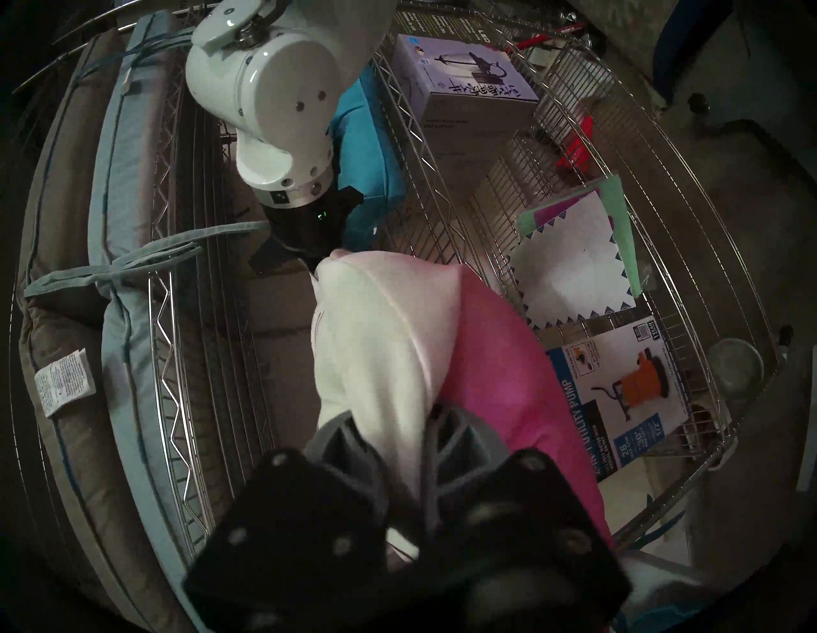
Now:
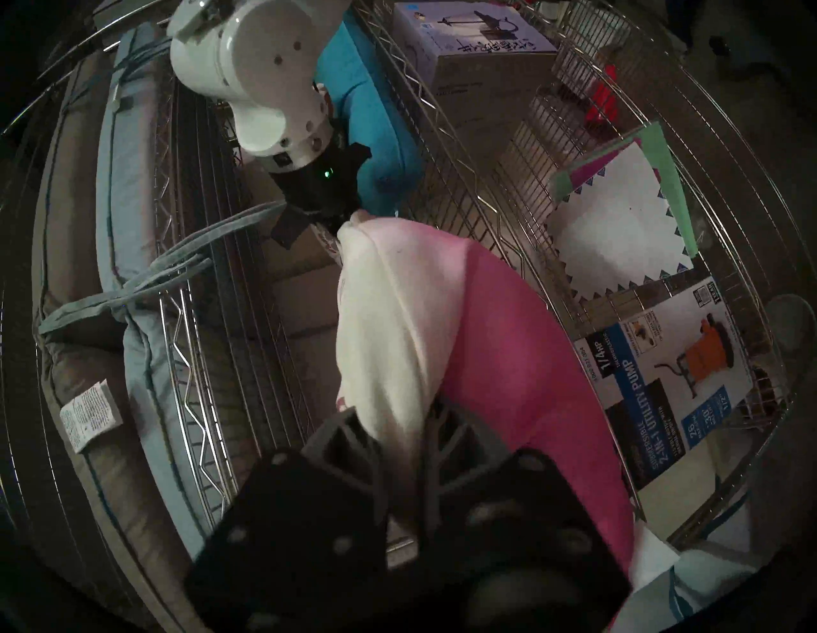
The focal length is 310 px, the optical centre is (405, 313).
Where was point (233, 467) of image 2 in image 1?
[198, 447]
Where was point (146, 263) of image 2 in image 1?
[137, 243]
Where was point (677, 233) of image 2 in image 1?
[623, 274]
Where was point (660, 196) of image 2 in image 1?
[612, 241]
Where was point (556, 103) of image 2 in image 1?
[532, 146]
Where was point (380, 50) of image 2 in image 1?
[379, 79]
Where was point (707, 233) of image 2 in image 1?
[652, 277]
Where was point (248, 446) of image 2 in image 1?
[210, 429]
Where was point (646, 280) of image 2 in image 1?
[593, 314]
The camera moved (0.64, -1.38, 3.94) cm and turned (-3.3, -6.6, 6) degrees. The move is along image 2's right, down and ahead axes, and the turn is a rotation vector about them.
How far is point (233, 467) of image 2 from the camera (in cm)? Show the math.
Match in image 1: (198, 447)
Lens distortion: too large to triangulate
Estimated depth ≈ 31.0 cm
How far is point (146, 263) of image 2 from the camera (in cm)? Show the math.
Match in image 1: (137, 243)
Lens distortion: too large to triangulate
Estimated depth ≈ 31.4 cm
